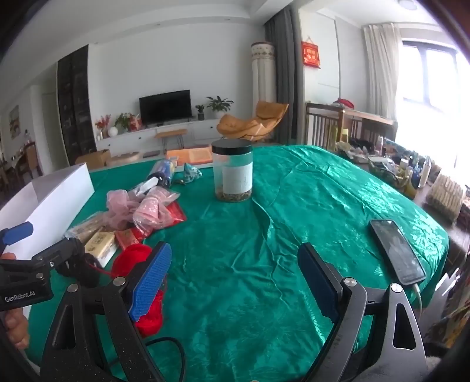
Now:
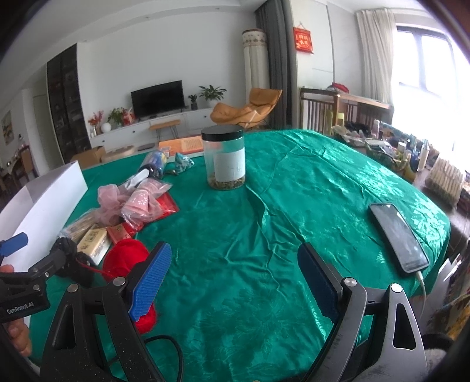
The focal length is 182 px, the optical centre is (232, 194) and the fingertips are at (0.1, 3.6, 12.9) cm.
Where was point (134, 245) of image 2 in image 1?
[144, 250]
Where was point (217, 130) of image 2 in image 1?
[226, 143]
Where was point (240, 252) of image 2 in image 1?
[246, 262]
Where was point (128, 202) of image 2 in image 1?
[139, 209]
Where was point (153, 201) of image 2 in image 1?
[163, 209]
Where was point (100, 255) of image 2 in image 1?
[107, 258]
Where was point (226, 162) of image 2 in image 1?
[234, 175]
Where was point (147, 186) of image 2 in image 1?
[157, 194]
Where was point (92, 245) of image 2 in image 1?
[100, 248]
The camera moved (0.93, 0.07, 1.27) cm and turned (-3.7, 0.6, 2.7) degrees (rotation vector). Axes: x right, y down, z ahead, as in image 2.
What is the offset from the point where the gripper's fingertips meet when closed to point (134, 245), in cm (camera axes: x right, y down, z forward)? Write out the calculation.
Same point in image 1: (144, 250)
Lens distortion: too large to triangulate
Depth by eye: about 18.7 cm
Right of the camera: about -11.6 cm
Down from the camera: about 5.9 cm
From the fingertips = (right, down, depth) - fingertips = (-11.6, 5.9, 18.7) - (0.1, 3.6, 12.9) = (-11.7, 2.3, 5.8) cm
Is that point where the fingertips would close? no
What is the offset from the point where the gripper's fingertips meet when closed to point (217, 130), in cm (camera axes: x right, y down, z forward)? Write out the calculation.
Same point in image 1: (226, 143)
Lens distortion: small
Corrected for the turn = (226, 143) rotated by (3.7, -0.6, -2.7) degrees = (221, 130)
Parallax in x = 221 - 217 = 4 px, too small to triangulate
Depth by eye: about 33.5 cm
Right of the camera: about -3.0 cm
Down from the camera: about -12.5 cm
From the fingertips = (right, down, depth) - fingertips = (-3.0, -12.5, 33.5) - (0.1, 3.6, 12.9) = (-3.1, -16.1, 20.6) cm
Is that point where the fingertips would close? no
